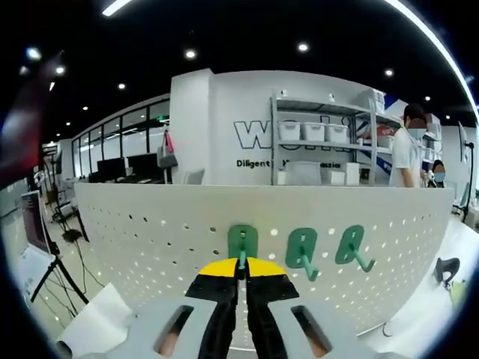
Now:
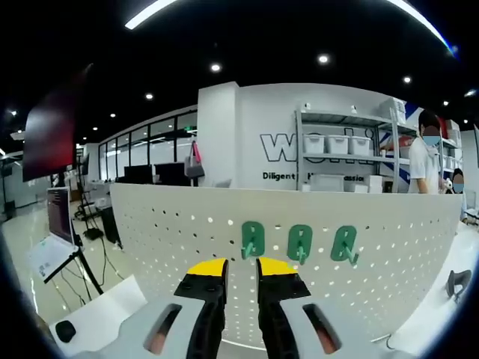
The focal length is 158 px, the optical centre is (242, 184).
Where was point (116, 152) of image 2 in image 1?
[89, 146]
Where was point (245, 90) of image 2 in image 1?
[219, 77]
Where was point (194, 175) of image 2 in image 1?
[167, 165]
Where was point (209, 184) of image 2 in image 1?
[183, 174]
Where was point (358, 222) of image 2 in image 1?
[366, 220]
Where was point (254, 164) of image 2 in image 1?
[228, 152]
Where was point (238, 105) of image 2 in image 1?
[212, 92]
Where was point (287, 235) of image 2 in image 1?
[286, 240]
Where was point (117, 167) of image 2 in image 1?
[90, 162]
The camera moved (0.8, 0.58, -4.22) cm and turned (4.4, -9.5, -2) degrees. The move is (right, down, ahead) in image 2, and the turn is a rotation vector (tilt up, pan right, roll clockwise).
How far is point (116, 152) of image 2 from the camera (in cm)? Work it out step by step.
Match in image 1: (89, 146)
Lens distortion: too large to triangulate
Depth by eye ≈ 435.8 cm
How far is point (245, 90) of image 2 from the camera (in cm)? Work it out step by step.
Match in image 1: (219, 77)
Lens distortion: too large to triangulate
Depth by eye ≈ 250.4 cm
